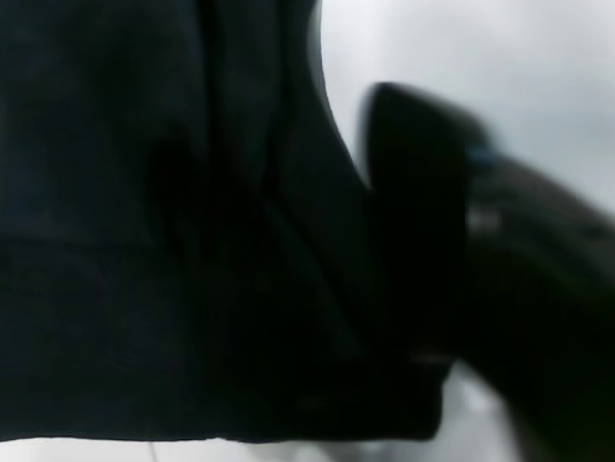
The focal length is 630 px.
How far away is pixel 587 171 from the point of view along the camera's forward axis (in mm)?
206

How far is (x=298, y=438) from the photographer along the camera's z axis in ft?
0.741

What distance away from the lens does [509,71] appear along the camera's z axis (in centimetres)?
20.3

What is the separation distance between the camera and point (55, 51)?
15.8 cm

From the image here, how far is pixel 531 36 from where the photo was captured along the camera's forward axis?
201 mm

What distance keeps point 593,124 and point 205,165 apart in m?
0.116

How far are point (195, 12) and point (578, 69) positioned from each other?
0.375ft

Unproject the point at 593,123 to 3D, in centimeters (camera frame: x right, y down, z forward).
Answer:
(8.1, -3.2, 20.4)

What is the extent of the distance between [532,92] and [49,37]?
0.142 meters

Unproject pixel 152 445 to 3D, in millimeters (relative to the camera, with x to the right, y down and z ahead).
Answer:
(-60, 82, 244)

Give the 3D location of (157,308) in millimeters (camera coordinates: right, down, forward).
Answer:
(-43, 22, 177)

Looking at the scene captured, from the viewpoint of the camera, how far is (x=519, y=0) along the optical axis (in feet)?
0.653

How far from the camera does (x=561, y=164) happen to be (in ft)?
0.678

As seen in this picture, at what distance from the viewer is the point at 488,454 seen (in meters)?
0.227

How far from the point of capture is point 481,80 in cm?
20.4
